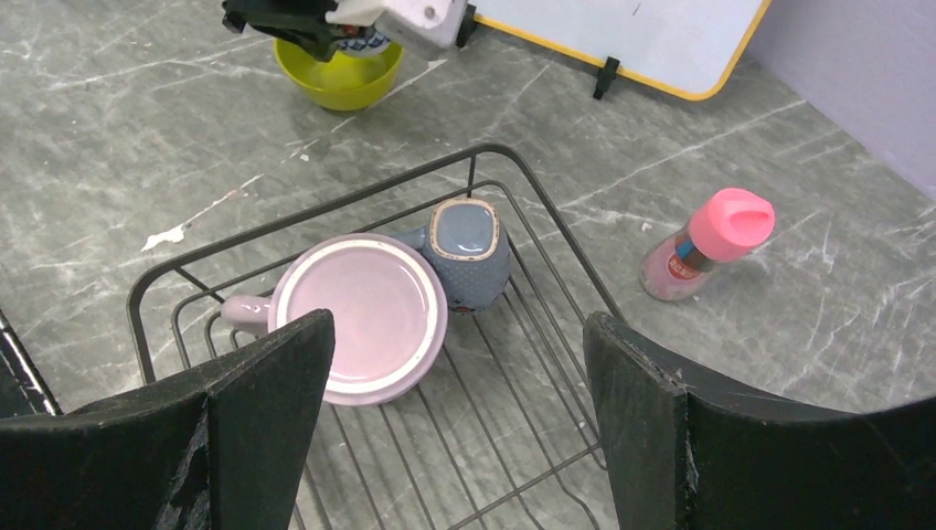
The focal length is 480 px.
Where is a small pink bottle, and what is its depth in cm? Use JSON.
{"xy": [730, 226], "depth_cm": 29.9}
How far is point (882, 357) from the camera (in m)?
0.411
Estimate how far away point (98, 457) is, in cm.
5.8
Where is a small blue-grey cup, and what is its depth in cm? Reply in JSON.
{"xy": [463, 245], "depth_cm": 28.9}
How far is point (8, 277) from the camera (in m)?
0.374
